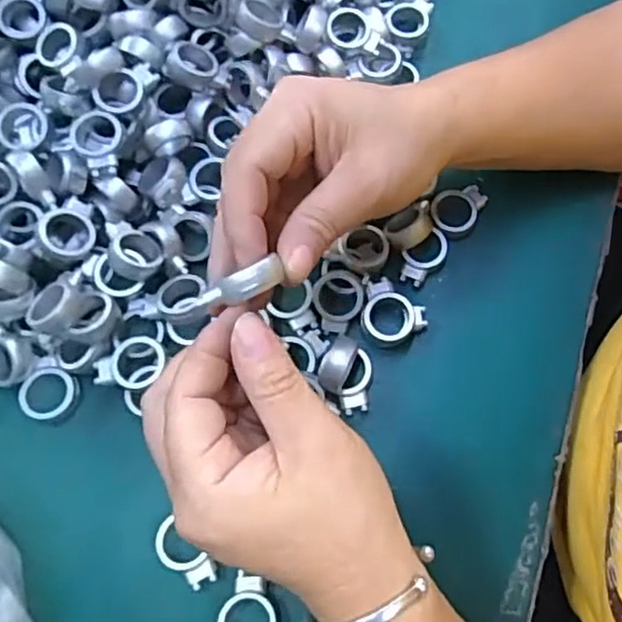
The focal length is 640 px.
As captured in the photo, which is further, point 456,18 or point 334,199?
point 456,18

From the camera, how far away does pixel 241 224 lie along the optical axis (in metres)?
0.244

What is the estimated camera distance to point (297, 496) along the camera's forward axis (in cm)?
21.9

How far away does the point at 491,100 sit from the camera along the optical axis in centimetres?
27.5

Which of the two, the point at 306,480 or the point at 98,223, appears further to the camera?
the point at 98,223

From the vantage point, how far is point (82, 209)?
1.104 ft

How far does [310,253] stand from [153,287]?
12.3cm

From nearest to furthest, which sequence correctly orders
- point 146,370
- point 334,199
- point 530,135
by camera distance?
point 334,199
point 530,135
point 146,370

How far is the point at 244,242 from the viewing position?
0.245m

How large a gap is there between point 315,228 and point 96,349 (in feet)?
0.451

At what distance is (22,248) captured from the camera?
1.087 feet

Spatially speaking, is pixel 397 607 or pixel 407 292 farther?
pixel 407 292

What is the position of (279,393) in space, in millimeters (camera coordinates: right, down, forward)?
(-10, 29, 231)

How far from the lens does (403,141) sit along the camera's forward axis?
260 mm

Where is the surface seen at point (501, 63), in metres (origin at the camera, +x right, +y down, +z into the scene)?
(0.091, -0.119, 0.288)

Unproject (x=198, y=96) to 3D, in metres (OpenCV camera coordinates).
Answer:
(-0.061, -0.120, 0.358)

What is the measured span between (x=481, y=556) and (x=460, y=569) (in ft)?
0.039

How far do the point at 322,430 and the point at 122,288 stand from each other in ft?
0.514

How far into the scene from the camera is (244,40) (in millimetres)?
348

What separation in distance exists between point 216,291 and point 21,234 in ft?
0.516

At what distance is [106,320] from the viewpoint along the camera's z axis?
1.078ft

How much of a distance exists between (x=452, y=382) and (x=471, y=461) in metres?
0.040

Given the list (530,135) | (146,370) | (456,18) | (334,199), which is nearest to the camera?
(334,199)
